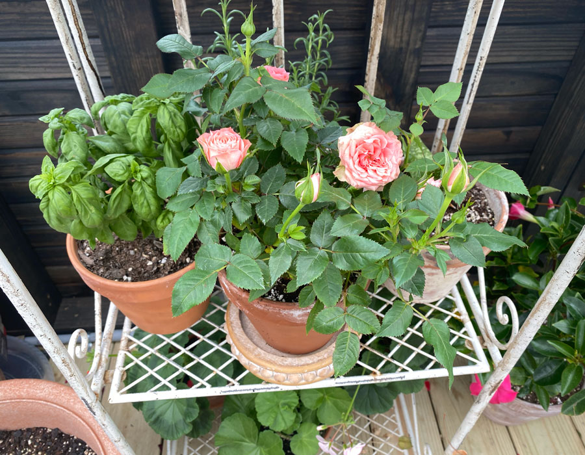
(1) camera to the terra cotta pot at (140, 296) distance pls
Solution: 0.735 meters.
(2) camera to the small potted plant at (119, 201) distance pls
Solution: 0.677 meters.
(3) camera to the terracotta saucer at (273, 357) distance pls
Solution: 0.754 meters.
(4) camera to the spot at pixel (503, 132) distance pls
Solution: 1.086 meters.
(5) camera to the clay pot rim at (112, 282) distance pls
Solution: 0.721 meters.
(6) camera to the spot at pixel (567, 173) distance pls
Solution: 1.080 meters.
